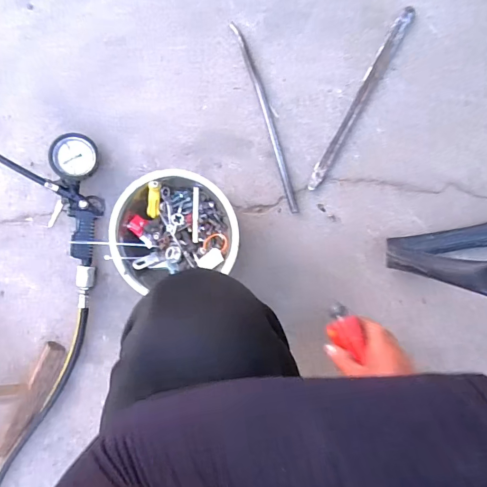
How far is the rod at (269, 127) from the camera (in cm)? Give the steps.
Edges: (235, 25), (298, 212)
Physical span ≈ 30.5 cm
Span in the image = √((298 - 235)² + (212 - 25)²) = 197 px
Focal length ≈ 370 px
Depth = focal length × physical span / span in the image = 370 × 30.5 / 197 = 57.3 cm
